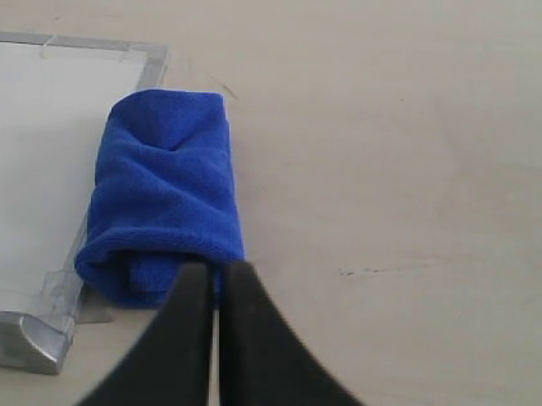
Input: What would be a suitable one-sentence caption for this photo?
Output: A folded blue cloth lies partly over the edge of a white board with a grey frame, with dark gripper fingers in front.
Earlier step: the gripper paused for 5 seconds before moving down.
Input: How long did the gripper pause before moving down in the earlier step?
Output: 5 seconds
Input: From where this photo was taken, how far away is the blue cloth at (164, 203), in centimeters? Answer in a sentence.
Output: I'd estimate 30.4 centimetres.
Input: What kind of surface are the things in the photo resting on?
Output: A light tan, wood-like surface
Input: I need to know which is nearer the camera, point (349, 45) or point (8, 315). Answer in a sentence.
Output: Point (8, 315) sits closer.
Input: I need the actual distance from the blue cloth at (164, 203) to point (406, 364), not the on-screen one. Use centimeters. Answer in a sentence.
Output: It comes to 13.6 centimetres.
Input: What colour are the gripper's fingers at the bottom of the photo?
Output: Black
